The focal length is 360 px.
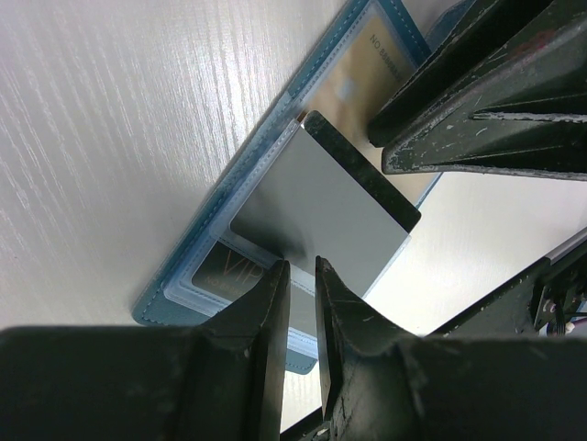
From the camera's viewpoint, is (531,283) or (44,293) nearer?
(44,293)

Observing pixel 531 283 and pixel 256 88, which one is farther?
pixel 531 283

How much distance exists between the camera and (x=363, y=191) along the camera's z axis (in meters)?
0.156

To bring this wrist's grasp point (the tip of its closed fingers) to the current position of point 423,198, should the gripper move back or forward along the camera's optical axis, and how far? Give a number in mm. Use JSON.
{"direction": "forward", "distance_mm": 48}

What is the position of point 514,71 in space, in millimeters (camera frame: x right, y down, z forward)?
(65, -45, 106)

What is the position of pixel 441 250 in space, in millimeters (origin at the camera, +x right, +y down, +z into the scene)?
(92, 19, 230)

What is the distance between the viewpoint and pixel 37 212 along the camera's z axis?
104mm

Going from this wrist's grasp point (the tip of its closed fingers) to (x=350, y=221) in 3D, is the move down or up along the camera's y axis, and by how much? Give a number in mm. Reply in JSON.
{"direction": "up", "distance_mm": 19}

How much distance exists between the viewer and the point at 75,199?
108mm

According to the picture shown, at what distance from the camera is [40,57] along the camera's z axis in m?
0.092

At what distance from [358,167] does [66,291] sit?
4.56 inches

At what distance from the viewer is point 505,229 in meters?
0.269

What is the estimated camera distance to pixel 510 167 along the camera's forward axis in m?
0.133

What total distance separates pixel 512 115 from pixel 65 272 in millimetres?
154

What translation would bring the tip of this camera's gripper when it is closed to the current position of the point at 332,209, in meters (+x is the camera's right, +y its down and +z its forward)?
(0.014, -0.024, 0.003)

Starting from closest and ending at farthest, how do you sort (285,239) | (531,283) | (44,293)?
1. (44,293)
2. (285,239)
3. (531,283)

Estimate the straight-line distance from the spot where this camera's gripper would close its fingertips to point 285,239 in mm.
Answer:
13

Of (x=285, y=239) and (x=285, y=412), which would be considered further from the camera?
(x=285, y=412)

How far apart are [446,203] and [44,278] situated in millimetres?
198

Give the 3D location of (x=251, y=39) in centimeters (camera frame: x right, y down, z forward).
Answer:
(-1.5, -6.0, 11.8)

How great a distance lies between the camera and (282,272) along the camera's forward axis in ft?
0.408

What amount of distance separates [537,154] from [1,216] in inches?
6.95

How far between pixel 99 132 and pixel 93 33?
0.026 m

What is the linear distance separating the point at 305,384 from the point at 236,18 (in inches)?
7.29

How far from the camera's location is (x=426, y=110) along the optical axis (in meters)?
0.126

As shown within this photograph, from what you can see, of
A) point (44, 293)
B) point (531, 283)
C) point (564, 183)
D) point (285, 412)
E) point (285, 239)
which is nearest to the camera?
point (44, 293)

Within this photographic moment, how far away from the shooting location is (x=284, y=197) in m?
0.139
